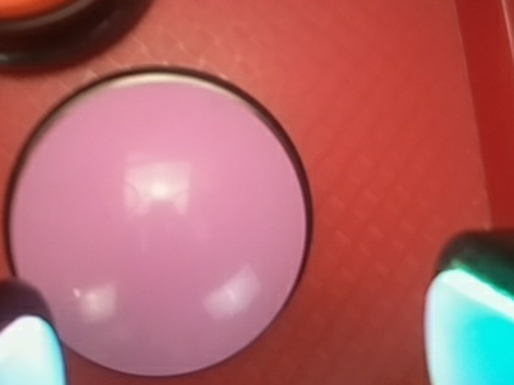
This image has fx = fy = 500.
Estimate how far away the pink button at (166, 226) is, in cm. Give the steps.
Actual size ≈ 6.9 cm
Edge pixels: (76, 96), (247, 342)
Apparent size = √((247 - 76)² + (342 - 96)²) = 300 px
Distance = focal length × actual size / apparent size = 500 × 6.9 / 300 = 11.5 cm
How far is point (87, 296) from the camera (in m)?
0.108
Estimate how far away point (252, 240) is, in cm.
11.5
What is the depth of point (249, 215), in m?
0.116
